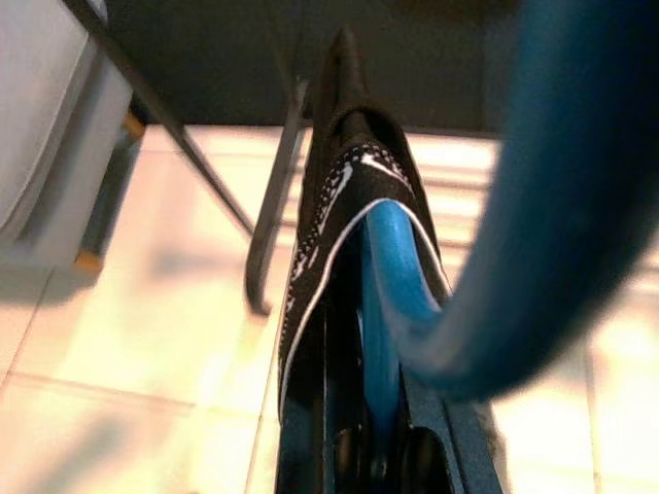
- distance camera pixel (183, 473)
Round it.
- 28 in
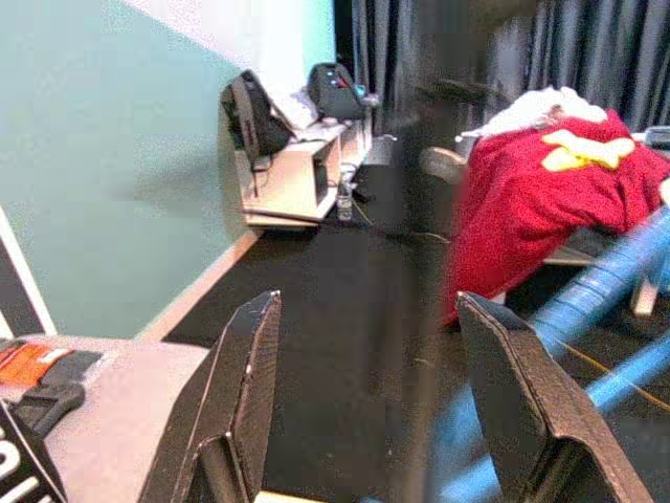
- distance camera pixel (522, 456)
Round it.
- 3 in
